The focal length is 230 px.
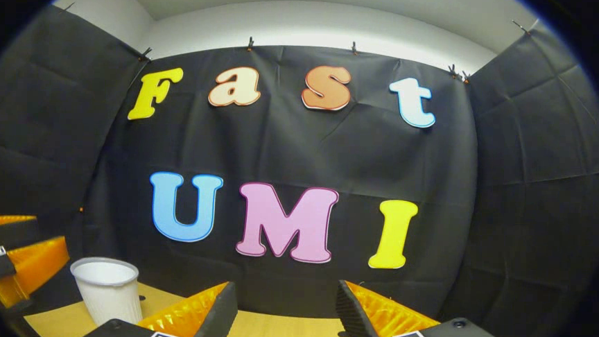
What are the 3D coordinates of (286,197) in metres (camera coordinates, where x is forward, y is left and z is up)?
(0.637, 0.037, -0.094)

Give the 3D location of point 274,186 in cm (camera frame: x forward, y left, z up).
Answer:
(64.3, 7.2, -5.8)

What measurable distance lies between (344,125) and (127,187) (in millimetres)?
809

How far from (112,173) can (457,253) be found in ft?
4.465

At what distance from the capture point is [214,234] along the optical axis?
62.6 centimetres

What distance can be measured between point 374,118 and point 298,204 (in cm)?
39.1

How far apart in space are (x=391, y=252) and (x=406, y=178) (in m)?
0.267

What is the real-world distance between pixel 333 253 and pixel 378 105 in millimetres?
552

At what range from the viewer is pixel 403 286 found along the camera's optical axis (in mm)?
587

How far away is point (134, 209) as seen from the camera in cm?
63.5

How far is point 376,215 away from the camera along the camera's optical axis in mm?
625

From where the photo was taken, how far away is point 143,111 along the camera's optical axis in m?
0.688

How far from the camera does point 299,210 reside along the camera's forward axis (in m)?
0.630

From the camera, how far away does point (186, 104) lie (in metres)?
0.689

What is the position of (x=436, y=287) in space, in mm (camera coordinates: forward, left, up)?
(575, -508, -460)

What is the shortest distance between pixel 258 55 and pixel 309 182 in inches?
21.87

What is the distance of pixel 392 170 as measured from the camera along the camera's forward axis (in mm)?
647

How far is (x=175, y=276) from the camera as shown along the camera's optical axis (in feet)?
1.973
